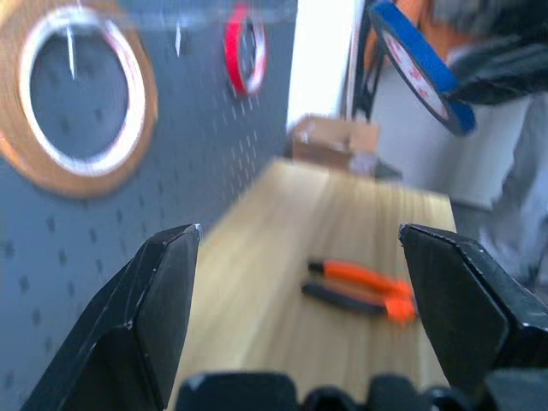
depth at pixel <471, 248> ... 78mm
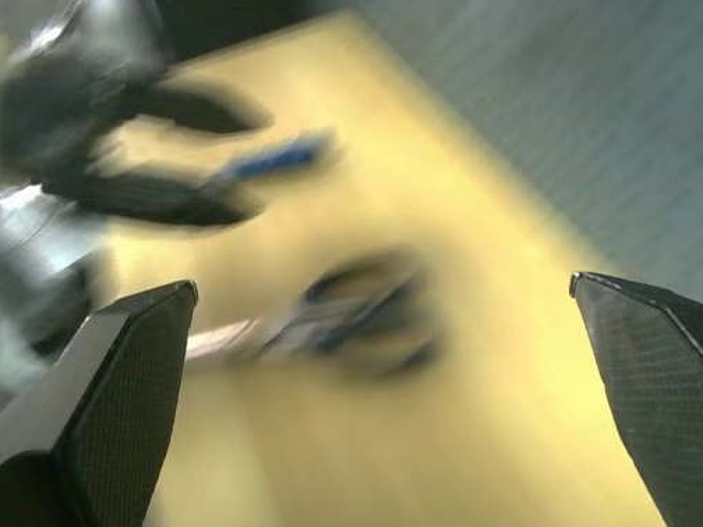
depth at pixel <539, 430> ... 280mm
